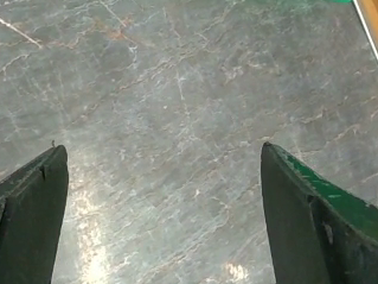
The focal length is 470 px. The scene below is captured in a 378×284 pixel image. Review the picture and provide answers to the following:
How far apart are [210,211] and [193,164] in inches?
2.17

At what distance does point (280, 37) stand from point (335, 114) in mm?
129

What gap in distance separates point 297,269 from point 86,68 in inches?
14.49

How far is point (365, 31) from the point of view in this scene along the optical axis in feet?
2.110

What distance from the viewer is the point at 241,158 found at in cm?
53.4

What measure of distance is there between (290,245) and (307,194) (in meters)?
0.018

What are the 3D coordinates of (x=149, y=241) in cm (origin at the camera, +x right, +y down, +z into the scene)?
(-3.9, 9.9, 47.5)

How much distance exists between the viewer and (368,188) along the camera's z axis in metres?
0.637

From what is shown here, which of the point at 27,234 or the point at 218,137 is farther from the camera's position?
the point at 218,137

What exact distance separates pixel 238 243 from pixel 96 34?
10.74 inches

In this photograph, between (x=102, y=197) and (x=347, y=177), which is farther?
(x=347, y=177)

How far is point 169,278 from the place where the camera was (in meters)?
0.486

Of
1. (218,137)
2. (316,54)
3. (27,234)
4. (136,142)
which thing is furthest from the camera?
(316,54)

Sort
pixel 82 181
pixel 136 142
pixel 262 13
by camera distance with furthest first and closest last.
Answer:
pixel 262 13
pixel 136 142
pixel 82 181

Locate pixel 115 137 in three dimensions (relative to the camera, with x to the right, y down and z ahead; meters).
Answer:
(-0.073, -0.005, 0.458)

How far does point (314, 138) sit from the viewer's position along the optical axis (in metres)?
0.592

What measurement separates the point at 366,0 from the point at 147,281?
464 mm

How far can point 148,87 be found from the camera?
1.562ft

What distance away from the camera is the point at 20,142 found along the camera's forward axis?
412 mm

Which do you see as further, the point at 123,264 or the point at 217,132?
the point at 217,132

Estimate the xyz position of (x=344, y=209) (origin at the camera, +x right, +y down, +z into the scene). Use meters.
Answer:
(0.031, 0.013, 0.095)

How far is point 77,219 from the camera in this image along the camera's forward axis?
1.437 ft

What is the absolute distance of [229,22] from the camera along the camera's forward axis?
52.9cm
